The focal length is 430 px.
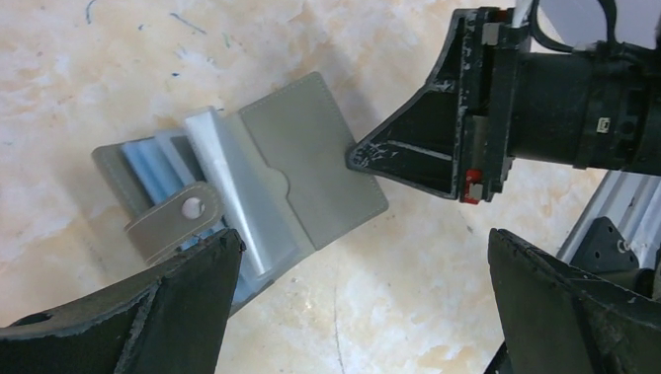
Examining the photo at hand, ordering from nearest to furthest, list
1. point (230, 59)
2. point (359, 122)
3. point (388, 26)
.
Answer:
point (230, 59)
point (359, 122)
point (388, 26)

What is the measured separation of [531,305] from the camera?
10.6 cm

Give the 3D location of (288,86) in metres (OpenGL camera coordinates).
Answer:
(-0.029, 0.070, -0.300)

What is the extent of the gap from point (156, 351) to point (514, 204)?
351 millimetres

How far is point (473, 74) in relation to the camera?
20.6 centimetres

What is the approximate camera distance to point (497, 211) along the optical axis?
0.366 metres

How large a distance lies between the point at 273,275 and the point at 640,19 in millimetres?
511

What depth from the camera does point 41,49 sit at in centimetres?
24.7

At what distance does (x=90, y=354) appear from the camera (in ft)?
0.233

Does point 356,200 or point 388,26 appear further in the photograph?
point 388,26

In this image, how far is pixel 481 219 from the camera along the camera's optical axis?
356mm

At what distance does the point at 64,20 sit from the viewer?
255 millimetres

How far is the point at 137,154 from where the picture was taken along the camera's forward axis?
23.8 cm

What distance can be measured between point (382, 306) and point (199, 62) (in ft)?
0.674

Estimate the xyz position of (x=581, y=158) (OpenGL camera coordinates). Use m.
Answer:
(0.124, 0.014, -0.201)

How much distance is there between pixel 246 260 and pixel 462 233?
18.4cm

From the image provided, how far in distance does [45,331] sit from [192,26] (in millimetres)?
259

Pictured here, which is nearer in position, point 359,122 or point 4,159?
point 4,159

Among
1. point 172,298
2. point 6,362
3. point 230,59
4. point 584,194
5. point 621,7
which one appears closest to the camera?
point 6,362

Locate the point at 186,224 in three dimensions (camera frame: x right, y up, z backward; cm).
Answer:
(-7.4, -1.9, -22.6)

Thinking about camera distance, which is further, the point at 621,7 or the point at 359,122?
the point at 621,7

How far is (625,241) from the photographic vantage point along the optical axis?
0.419 meters

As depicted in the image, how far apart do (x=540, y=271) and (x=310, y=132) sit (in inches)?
8.55
